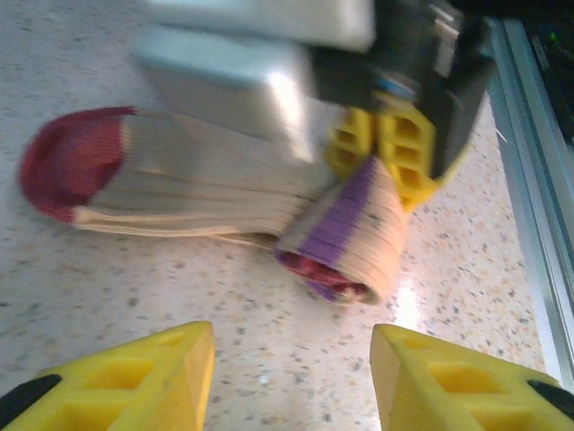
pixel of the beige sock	<179, 193>
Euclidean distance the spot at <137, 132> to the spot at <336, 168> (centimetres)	10.2
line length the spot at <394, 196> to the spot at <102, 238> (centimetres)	12.9
